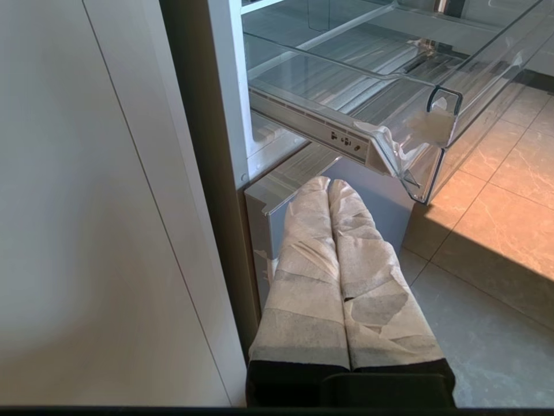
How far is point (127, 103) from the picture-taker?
1.182ft

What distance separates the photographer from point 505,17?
64.8cm

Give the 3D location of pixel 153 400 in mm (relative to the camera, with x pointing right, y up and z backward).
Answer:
(-205, -319, -628)

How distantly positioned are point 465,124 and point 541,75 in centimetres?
46.0

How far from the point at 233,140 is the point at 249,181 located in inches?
3.11

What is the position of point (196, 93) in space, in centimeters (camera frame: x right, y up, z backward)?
(-9.1, 13.0, -43.4)

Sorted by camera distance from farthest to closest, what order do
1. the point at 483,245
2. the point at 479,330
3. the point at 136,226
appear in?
1. the point at 483,245
2. the point at 479,330
3. the point at 136,226

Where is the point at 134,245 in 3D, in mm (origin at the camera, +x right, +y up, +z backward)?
(-169, -45, -453)

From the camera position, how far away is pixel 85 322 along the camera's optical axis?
44.6 cm

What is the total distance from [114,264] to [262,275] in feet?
0.79

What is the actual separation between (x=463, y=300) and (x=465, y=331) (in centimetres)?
11.9

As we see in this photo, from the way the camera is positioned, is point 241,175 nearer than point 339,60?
Yes

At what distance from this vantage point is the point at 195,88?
42.9 cm

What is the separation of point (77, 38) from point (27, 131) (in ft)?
0.27

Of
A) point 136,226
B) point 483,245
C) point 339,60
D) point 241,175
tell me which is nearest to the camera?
point 136,226

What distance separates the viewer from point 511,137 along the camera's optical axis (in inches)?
76.40

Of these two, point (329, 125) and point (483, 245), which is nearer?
point (329, 125)

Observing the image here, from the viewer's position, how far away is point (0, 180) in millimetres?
310

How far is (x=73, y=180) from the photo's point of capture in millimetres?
357

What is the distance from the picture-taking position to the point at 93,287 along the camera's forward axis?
433 mm

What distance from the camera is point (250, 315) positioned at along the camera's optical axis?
751 millimetres

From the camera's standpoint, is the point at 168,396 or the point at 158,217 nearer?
the point at 158,217

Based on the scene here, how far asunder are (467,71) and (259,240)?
0.34 m
